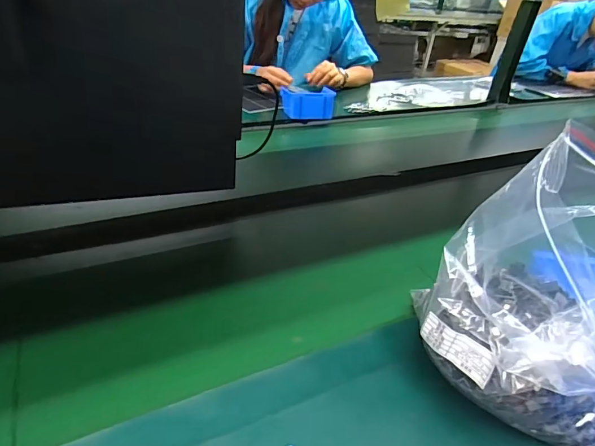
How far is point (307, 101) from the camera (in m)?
1.04
